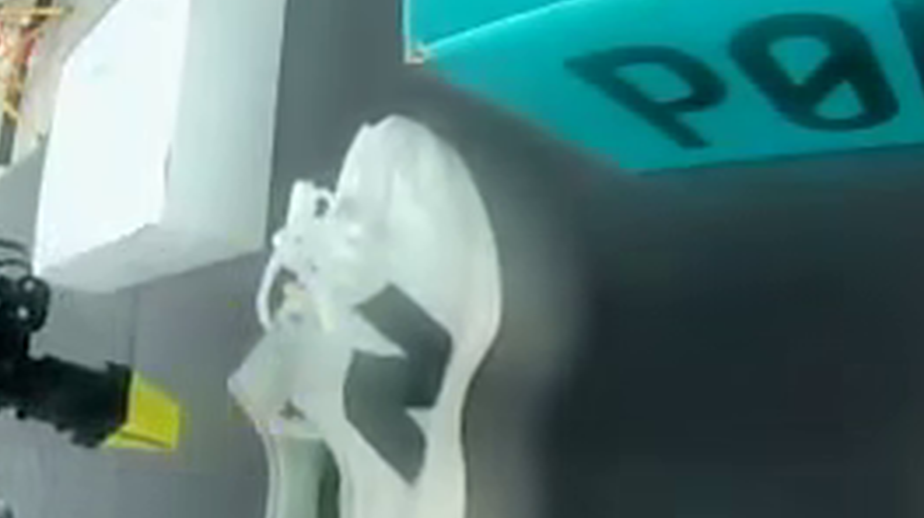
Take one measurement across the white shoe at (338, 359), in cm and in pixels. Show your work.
Real size ≈ 12.1 cm
Edge pixels: (255, 346), (470, 380)
Size in pixels = √((470 - 255)² + (380 - 346)²) = 218 px
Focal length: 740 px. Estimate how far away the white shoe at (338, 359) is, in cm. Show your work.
Distance from the camera = focal length × real size / size in pixels = 740 × 12.1 / 218 = 41.1 cm
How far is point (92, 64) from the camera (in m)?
0.778
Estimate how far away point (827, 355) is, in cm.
27.4
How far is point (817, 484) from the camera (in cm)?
27.1
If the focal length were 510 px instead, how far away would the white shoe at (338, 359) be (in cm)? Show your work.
Distance from the camera = focal length × real size / size in pixels = 510 × 12.1 / 218 = 28.3 cm
